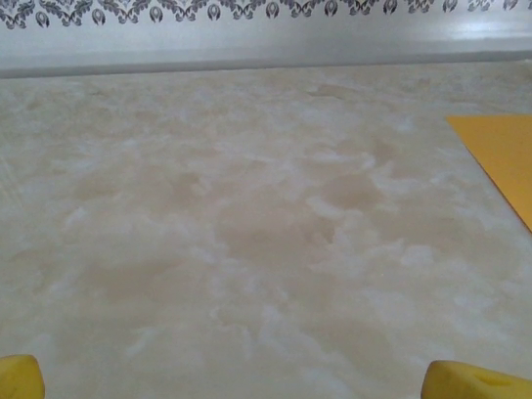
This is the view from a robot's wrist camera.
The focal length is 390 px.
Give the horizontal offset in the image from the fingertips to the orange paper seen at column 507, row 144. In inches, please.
8.1 inches to the right

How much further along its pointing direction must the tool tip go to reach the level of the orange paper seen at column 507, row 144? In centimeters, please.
21.8 centimeters

